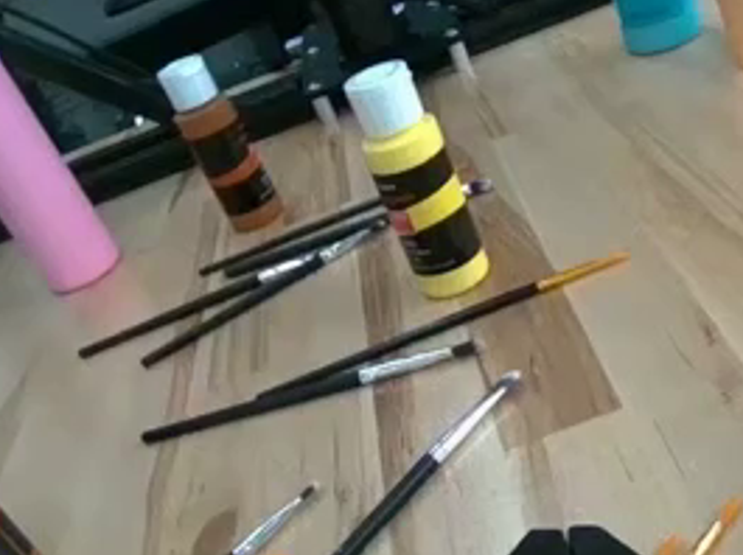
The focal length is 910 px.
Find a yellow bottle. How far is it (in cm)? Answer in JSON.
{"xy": [402, 135], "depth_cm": 36.7}
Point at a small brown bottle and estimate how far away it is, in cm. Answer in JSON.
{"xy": [208, 121], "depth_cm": 51.1}
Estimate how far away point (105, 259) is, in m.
0.571
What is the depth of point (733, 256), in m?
0.367
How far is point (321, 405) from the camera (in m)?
0.378
